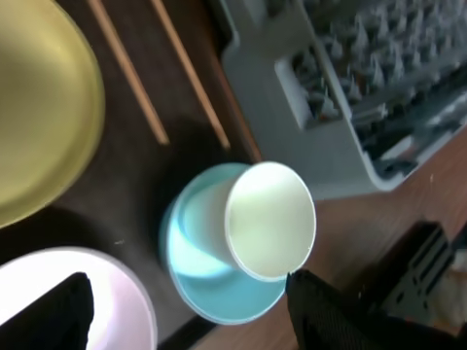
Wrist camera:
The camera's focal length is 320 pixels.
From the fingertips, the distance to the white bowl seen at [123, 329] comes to 14 cm.
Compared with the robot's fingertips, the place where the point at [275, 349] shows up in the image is lower.
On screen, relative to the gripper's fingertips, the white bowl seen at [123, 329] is lower.
